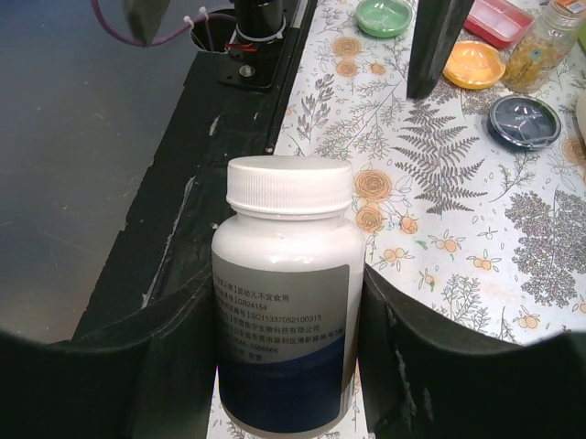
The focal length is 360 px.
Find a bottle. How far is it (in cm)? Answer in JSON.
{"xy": [287, 256], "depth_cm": 9.8}
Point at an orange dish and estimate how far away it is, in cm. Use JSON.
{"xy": [474, 68], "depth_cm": 43.5}
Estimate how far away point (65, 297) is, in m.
0.339
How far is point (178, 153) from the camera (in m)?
0.407
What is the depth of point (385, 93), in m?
0.438
